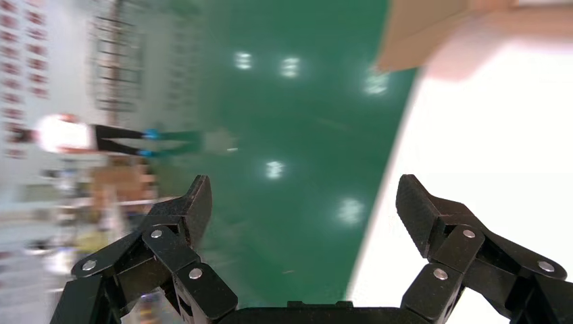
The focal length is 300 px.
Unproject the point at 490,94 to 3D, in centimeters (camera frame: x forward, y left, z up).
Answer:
(25.8, -18.1, 6.3)

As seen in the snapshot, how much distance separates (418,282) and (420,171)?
0.258 m

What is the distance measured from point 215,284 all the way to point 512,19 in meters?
0.312

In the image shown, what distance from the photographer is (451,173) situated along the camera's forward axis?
0.940 feet

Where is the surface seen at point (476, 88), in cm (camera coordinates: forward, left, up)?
(26.7, -17.4, 7.1)

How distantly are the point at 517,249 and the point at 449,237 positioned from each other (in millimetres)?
22

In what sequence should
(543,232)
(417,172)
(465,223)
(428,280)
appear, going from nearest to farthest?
(428,280), (465,223), (543,232), (417,172)

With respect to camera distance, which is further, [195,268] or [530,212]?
[530,212]

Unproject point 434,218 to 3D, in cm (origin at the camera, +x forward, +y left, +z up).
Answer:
(11.6, -5.8, -2.1)

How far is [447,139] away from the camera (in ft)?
0.951

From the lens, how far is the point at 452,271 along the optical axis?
0.084m

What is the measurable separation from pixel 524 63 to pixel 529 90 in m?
0.023

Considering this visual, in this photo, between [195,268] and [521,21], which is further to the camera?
[521,21]

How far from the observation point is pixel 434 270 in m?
0.084

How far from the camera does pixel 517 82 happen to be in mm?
242

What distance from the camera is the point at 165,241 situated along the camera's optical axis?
100 millimetres

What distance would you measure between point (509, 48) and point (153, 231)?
0.993ft

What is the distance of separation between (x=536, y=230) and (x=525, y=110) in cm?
9.8

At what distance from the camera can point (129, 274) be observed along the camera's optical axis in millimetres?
95

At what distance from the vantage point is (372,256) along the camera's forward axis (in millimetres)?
372

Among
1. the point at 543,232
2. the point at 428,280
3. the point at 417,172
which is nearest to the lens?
the point at 428,280

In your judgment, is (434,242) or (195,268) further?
(434,242)

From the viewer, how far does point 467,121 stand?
0.274 metres
